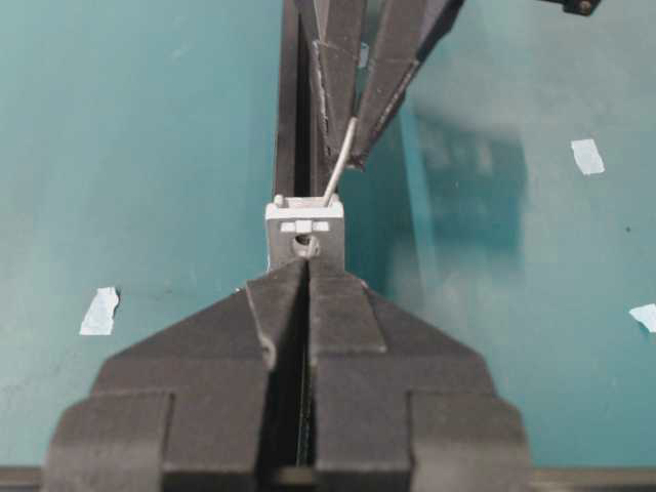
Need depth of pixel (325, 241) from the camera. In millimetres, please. 178 millimetres.
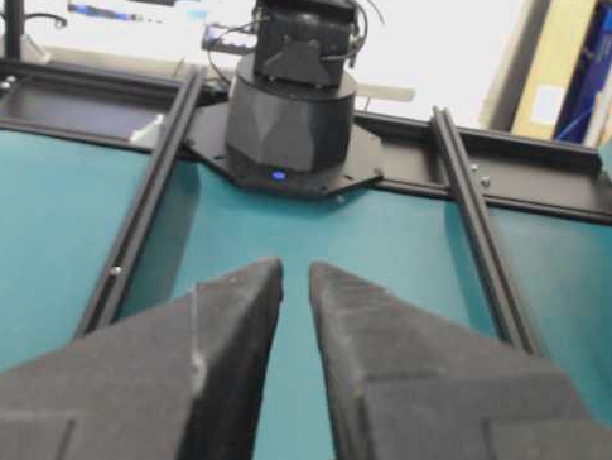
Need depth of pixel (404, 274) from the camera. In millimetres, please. 694 millimetres.
